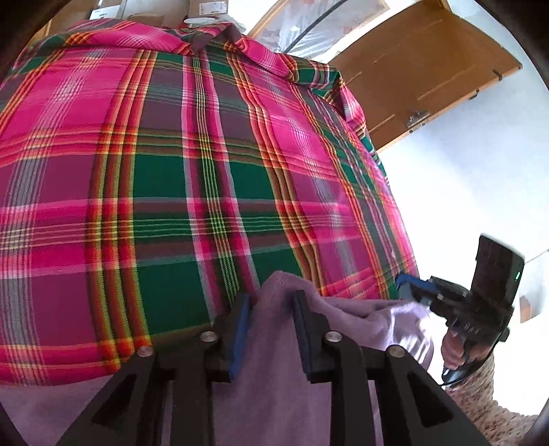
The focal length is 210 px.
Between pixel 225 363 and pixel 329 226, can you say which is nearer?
pixel 225 363

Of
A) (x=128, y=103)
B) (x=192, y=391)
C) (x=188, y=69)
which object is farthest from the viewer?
(x=188, y=69)

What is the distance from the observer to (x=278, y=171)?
0.192m

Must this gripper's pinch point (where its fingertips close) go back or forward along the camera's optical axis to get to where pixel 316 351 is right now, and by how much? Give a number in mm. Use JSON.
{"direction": "back", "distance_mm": 56}

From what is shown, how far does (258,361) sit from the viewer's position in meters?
0.108

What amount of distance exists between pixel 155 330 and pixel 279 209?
13.1 centimetres

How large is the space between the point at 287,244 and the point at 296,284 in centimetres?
4.3

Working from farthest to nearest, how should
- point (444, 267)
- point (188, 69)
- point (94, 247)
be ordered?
point (444, 267)
point (188, 69)
point (94, 247)

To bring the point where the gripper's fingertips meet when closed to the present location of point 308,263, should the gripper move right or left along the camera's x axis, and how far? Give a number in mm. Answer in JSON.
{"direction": "right", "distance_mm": 31}

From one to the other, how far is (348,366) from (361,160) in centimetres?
40.3

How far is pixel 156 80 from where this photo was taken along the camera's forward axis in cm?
14.0

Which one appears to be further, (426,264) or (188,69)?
(426,264)

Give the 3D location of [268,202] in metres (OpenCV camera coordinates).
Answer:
(-0.003, -0.032, 0.172)

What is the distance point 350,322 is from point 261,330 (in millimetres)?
74

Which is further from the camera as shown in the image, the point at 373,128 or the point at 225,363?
the point at 373,128

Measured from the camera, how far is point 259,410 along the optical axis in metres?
0.096

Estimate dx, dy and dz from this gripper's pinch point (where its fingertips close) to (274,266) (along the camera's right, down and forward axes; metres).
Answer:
(0.002, -0.017, 0.021)

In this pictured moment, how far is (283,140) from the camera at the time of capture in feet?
0.723

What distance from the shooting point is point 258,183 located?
17.2 cm

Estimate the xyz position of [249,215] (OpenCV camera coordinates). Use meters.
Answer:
(-0.017, -0.019, 0.155)

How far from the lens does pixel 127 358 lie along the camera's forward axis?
0.076 metres

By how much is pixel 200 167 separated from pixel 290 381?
6.28 inches

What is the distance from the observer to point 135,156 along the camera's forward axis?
113 millimetres

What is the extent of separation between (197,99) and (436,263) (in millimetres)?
1504

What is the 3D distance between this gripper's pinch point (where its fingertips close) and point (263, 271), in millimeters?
21

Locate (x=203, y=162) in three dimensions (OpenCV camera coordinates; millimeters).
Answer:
(-52, -59, 146)

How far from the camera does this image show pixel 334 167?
0.275 metres
